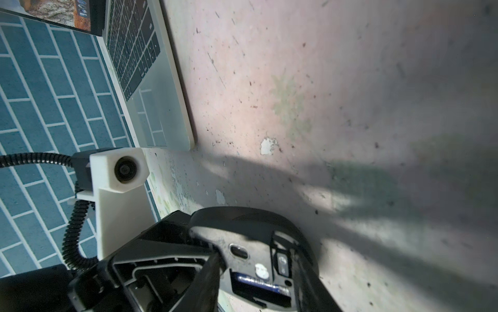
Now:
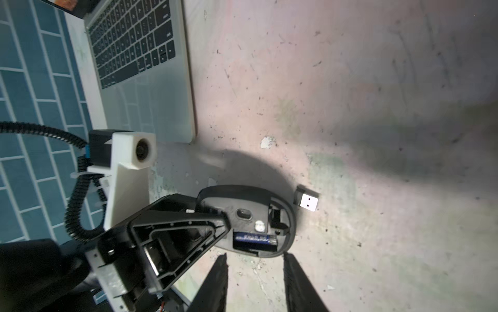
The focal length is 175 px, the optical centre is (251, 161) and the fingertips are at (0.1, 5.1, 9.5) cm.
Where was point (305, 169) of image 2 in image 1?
[326, 187]
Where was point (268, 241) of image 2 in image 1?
[279, 289]
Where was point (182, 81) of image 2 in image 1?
[171, 78]
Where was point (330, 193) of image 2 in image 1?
[371, 228]
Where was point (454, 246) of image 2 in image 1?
out of view
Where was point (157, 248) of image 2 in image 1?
[147, 286]
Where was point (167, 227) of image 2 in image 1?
[151, 265]
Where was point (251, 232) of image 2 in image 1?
[253, 276]
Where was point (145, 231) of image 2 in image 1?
[129, 268]
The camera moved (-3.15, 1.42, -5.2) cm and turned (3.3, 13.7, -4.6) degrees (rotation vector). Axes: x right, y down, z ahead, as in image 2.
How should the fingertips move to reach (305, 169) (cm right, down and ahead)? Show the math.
Match in image 1: (326, 187)
Lens distortion: small
With the camera's turn undone = (326, 187) rotated by (-3.3, -13.7, 4.6) degrees = (278, 199)
Shift in y = 199 − 169 = 30 px
Pixels from centre = 199 − 161 = 38 px
Depth = (focal length × move down − pixels from centre × move ahead) / shift = (175 × 1.42 − 38 × (-5.2)) / 30 = (248.5 − (-197.6)) / 30 = 446.1 / 30 = 14.9 cm
Right of the camera = (x − centre x) × depth / focal length = (305 − 251) × 14.9 / 175 = 4.6 cm
Down from the camera = (y − centre y) × depth / focal length = (169 − 161) × 14.9 / 175 = 0.7 cm
Offset = (right, down, depth) − fingertips = (4.6, 0.7, 14.9) − (0.1, 5.1, 9.5) = (4.5, -4.4, 5.4) cm
If I closed now, would that point be between the fingertips? no
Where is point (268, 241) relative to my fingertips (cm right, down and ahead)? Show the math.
Match in image 1: (279, 289)
Lens distortion: small
With the camera's turn undone = (279, 289) rotated by (-3.3, -13.7, 4.6) degrees = (226, 305)
Shift in y = 305 − 241 = 64 px
Pixels from centre = 305 − 161 = 144 px
Depth = (focal length × move down − pixels from centre × move ahead) / shift = (175 × 1.42 − 144 × (-5.2)) / 64 = (248.5 − (-748.8)) / 64 = 997.3 / 64 = 15.6 cm
Right of the camera ≈ 1.6 cm
Down from the camera ≈ 6.6 cm
Offset = (right, down, depth) − fingertips = (1.6, 6.6, 15.6) − (0.1, 5.1, 9.5) = (1.5, 1.5, 6.1) cm
If I closed now, would that point be between the fingertips? no
